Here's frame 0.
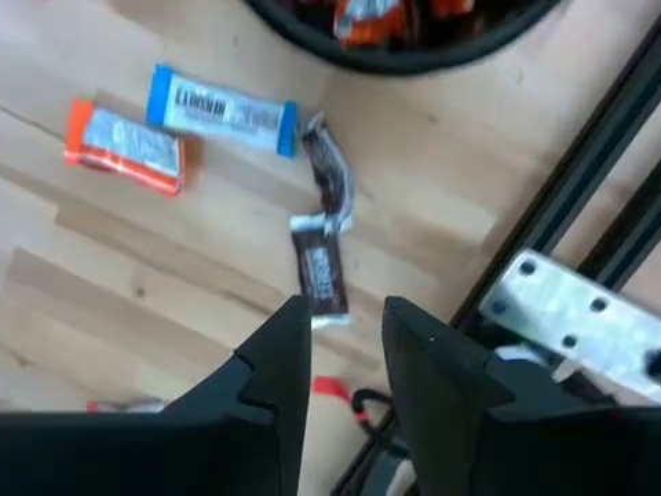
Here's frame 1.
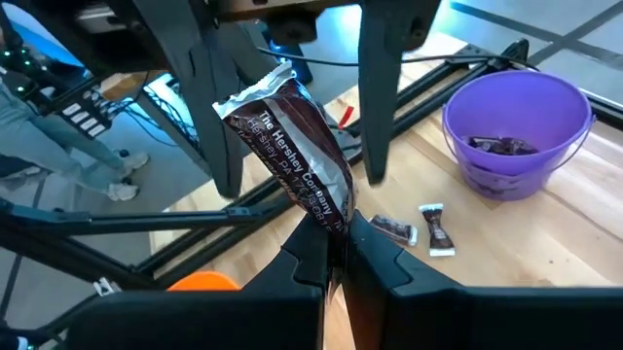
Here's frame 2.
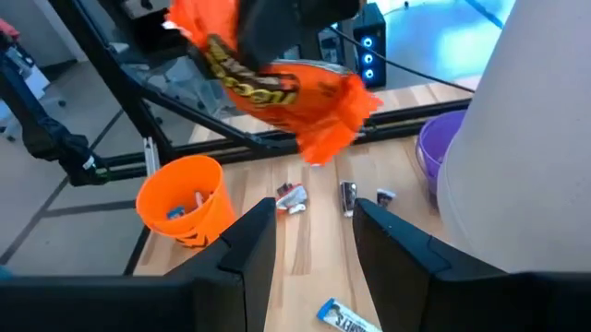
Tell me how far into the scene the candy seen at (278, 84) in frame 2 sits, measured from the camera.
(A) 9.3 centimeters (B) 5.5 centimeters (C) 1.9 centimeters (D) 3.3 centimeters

A

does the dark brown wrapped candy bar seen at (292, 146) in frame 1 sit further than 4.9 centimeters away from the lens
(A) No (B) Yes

B

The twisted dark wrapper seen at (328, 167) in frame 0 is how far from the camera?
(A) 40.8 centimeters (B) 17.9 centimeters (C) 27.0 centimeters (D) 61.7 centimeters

C

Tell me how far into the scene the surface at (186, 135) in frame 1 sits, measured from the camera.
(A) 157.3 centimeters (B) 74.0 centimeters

A

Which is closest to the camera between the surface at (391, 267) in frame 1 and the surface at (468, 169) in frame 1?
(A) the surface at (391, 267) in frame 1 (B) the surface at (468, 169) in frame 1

A

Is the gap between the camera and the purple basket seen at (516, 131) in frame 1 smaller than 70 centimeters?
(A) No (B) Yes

B

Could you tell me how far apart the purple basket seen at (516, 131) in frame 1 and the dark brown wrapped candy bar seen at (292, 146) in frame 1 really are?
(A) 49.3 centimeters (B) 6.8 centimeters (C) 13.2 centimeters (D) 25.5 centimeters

A

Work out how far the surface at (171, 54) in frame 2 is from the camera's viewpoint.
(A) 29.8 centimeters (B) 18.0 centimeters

B

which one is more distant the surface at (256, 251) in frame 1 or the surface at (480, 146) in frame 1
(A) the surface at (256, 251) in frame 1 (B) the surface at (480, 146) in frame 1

A

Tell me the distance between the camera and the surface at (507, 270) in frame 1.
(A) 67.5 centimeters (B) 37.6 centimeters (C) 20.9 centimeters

B

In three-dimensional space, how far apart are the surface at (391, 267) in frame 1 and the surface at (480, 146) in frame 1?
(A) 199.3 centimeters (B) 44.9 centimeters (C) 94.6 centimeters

B

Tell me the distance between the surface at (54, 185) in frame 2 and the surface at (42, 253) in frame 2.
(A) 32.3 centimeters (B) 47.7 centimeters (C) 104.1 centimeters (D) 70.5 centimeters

D

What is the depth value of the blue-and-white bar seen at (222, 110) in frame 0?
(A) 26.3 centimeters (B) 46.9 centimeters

A

